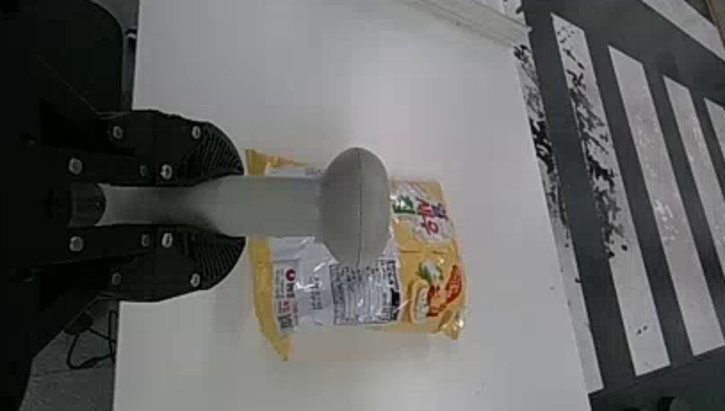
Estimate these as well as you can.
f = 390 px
Guess how far the spot at pixel [73, 378] is from the lens.
A) 1473 millimetres
B) 855 millimetres

B

Compare the depth of the spot at pixel [656, 93] and the spot at pixel [246, 139]. Which is farther?
A) the spot at pixel [656, 93]
B) the spot at pixel [246, 139]

A

Let me know the depth of the spot at pixel [162, 324].
A) 311 millimetres
B) 144 millimetres

A

Tell me how much more distant the spot at pixel [690, 319] is than the spot at pixel [540, 214].
A) 3514 millimetres
B) 1862 millimetres
C) 6633 millimetres

B

What's the depth to the spot at pixel [690, 47]?
A) 35379 millimetres
B) 4080 millimetres
C) 8382 millimetres
D) 17221 millimetres

B

Kindly provide the distance between the spot at pixel [656, 93] and the spot at pixel [540, 214].
A) 3519 millimetres
B) 2322 millimetres

A

how far apart the spot at pixel [73, 378] and the spot at pixel [246, 139]
A) 469 millimetres
B) 830 millimetres

B

how far is the spot at pixel [690, 47] from the spot at pixel [162, 324] in real life
A) 2717 millimetres
B) 5555 millimetres

B

